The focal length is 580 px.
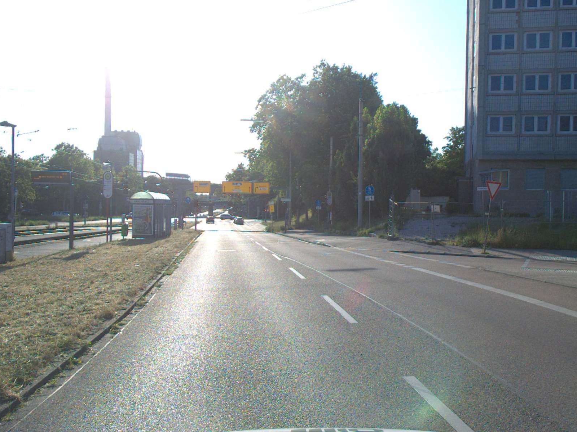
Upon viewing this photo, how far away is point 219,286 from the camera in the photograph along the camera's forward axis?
1265cm

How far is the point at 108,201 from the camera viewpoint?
3133 centimetres

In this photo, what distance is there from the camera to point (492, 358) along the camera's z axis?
6133 mm

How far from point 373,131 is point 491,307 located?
3886 centimetres

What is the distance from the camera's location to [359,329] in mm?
7766

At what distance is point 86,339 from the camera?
6.99m

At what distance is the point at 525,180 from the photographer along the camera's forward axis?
39826 millimetres

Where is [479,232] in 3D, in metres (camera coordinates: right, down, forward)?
(8.71, 0.69, 26.29)

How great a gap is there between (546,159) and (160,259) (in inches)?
1200

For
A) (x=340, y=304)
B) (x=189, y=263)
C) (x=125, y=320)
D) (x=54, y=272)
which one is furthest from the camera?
(x=189, y=263)

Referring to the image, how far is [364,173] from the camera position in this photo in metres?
44.8

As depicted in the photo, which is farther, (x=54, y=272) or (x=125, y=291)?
(x=54, y=272)

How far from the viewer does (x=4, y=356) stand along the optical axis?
19.7 feet

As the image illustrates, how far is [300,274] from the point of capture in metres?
15.1

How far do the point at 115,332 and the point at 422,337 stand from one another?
3978 mm

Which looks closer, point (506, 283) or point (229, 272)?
point (506, 283)

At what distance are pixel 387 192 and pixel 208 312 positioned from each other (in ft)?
113

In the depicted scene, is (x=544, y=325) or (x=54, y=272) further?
(x=54, y=272)

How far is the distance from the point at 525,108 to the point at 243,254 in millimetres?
26482

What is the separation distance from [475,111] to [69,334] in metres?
41.8

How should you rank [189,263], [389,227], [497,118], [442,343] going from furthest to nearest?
[497,118] → [389,227] → [189,263] → [442,343]

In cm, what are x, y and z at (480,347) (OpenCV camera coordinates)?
(221, 145, 664)

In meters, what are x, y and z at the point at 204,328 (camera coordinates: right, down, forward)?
(-1.15, 1.47, 8.04)
